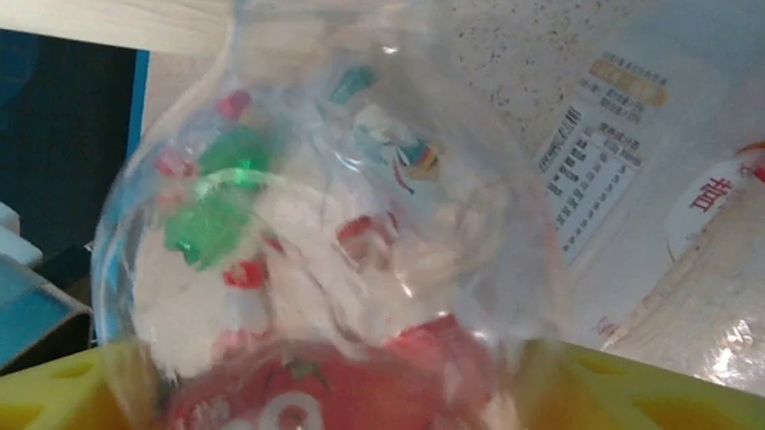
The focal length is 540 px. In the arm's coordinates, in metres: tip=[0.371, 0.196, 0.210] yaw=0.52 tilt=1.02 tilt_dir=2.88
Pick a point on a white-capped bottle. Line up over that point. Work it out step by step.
White-capped bottle: at (323, 289)
Going straight down, the gripper lands at: (704, 306)
Offset right in the picture: about 0.017 m (measured parallel to the ground, though from here the point appears left of the landing spot)
Offset up in the picture: about 0.014 m
Picture right, in the arm's axes = (cos(yaw), sin(yaw)) = (cos(0.52), sin(0.52)) = (0.868, 0.497)
Picture up, in the arm's axes = (-sin(yaw), cos(yaw)) = (-0.497, 0.868)
Move = offset right * picture right + offset up * picture up = 0.017 * (0.868, 0.497) + 0.014 * (-0.497, 0.868) = (0.008, 0.021) m
Target = tip + move = (0.371, 0.196) + (0.008, 0.021) = (0.379, 0.217) m
Distance to move = sqrt(0.008^2 + 0.021^2) = 0.022 m
Lined up before moving (within 0.02 m)? 0.022 >= 0.02, so no
